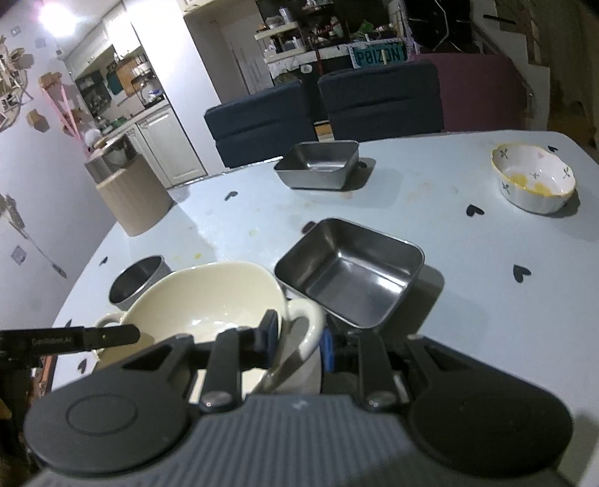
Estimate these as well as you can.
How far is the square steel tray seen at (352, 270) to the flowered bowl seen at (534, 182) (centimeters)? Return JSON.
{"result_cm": 31.1}
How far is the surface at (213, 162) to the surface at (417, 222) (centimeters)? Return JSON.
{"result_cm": 230.0}
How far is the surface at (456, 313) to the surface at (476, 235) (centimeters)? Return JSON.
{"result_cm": 11.3}
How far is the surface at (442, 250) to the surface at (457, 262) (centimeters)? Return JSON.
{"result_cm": 2.5}
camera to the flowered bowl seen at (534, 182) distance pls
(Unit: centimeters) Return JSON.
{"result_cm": 29.2}
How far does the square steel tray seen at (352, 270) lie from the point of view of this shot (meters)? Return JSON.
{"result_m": 0.310}
